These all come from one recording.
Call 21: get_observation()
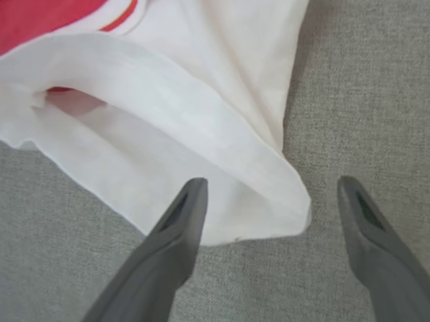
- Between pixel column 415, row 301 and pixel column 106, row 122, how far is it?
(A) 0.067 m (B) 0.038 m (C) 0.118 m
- (C) 0.118 m
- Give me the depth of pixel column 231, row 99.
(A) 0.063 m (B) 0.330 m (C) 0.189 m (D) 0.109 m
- (D) 0.109 m
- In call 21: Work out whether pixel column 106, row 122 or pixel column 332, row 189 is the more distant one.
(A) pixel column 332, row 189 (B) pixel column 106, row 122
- (B) pixel column 106, row 122
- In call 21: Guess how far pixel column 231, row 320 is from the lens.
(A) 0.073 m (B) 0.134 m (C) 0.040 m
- (B) 0.134 m
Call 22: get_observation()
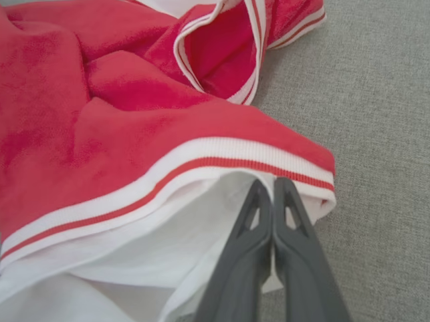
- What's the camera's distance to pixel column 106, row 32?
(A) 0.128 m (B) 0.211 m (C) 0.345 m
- (B) 0.211 m
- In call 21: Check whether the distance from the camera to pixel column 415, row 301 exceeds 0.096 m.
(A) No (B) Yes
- (A) No
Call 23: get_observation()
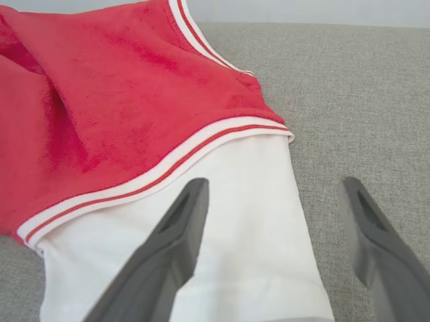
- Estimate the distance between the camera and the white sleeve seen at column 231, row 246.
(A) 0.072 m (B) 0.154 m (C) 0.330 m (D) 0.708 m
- (B) 0.154 m
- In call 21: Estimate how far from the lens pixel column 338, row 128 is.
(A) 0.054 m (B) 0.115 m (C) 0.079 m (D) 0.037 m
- (B) 0.115 m
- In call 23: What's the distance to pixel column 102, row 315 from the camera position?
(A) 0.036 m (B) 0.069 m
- (B) 0.069 m
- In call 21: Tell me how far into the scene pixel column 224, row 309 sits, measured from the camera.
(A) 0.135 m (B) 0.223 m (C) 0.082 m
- (A) 0.135 m
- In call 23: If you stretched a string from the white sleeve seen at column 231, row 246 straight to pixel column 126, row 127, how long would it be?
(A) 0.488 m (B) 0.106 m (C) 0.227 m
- (B) 0.106 m
